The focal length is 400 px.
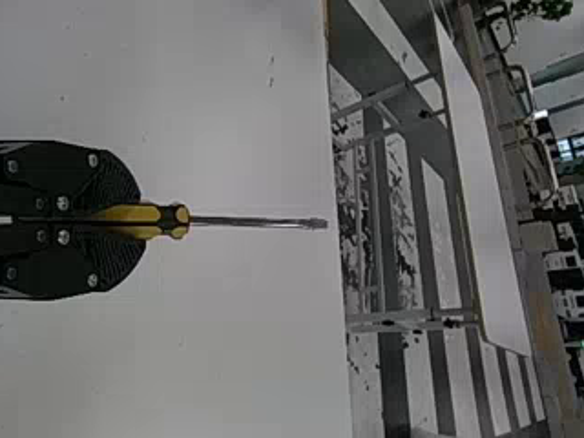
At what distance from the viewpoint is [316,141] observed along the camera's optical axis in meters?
0.57

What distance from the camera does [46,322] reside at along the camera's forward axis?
0.24m

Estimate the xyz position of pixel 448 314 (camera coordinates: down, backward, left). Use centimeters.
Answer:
(32.2, -136.6, -52.1)

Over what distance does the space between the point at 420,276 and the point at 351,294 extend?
1.02 meters

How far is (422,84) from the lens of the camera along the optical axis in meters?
4.09

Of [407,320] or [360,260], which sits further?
[360,260]

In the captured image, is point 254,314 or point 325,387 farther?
point 325,387

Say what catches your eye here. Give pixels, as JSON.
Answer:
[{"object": "screwdriver", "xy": [170, 221]}]

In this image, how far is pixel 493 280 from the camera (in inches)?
49.79

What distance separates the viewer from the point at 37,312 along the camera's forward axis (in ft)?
0.78

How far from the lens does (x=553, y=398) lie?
18.021 feet

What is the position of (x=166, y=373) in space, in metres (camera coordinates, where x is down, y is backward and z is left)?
(0.120, -0.301, 0.097)

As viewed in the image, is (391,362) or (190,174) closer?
(190,174)

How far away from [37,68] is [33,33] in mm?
28

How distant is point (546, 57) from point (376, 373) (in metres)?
9.43

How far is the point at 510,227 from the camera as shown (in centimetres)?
586.2

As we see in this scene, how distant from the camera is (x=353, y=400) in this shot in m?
1.85

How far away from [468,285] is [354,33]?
2.44m
